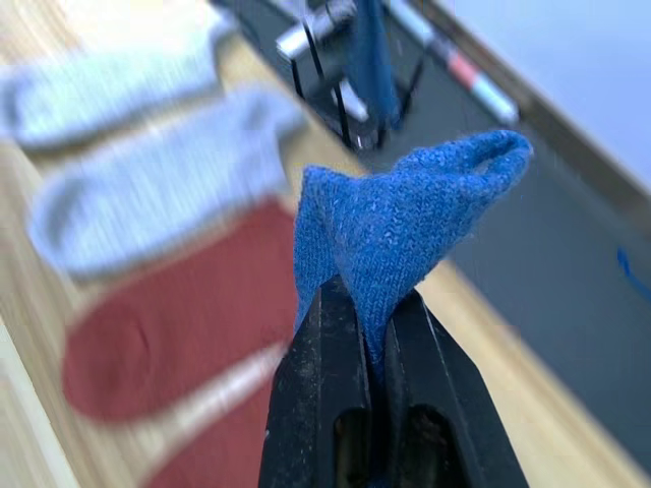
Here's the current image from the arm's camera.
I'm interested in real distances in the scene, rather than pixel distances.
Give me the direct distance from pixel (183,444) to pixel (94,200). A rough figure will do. about 16 cm
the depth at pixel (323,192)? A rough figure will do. about 9 cm
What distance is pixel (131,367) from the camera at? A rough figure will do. about 23 cm
